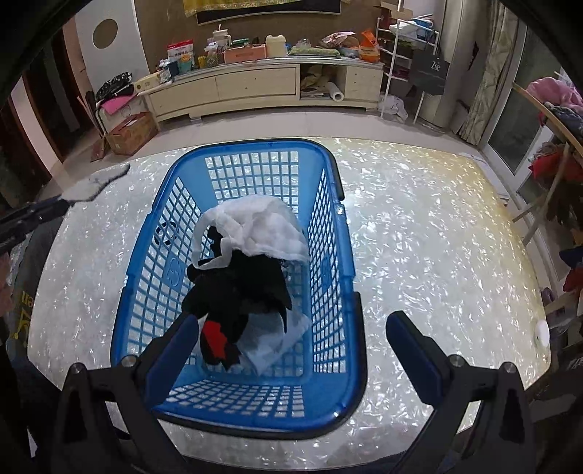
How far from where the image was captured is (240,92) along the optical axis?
1249mm

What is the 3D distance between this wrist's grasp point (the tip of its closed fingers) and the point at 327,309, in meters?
0.084

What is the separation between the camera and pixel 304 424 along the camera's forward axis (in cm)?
9.7

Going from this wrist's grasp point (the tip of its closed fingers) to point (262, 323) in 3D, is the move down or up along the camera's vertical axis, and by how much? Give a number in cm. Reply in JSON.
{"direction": "down", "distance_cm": 3.4}

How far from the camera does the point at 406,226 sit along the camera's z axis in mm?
331

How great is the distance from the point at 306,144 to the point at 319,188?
0.051 m

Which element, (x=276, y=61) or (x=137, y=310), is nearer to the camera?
(x=137, y=310)

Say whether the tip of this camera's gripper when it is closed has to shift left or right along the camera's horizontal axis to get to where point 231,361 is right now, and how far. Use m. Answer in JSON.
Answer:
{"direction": "left", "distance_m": 0.042}

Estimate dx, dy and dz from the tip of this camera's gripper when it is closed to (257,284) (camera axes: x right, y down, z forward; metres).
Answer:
(-0.030, -0.007, 0.052)

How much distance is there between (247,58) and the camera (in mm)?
1026

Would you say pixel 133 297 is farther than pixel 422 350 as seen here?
Yes

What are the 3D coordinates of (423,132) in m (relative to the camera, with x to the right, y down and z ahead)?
(0.999, -0.880, 1.325)

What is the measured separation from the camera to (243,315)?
0.586ft

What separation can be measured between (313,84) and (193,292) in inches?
69.86

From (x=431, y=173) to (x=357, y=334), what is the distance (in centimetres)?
44.4

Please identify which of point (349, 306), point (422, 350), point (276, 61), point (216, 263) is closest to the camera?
point (422, 350)

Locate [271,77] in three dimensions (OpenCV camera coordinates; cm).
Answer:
(-14.3, -113.7, 116.7)

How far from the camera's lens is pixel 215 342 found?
13.0cm

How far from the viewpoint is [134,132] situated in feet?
3.814

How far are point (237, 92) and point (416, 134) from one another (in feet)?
4.316

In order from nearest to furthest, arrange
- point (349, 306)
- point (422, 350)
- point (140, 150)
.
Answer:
point (422, 350), point (349, 306), point (140, 150)

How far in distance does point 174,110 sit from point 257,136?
767mm

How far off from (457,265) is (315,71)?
1692mm

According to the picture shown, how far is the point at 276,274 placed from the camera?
0.640 feet

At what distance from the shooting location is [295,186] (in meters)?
0.275

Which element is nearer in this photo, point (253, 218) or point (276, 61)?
point (253, 218)

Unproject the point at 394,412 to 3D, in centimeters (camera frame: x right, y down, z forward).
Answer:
(12.1, 19.7, 19.2)
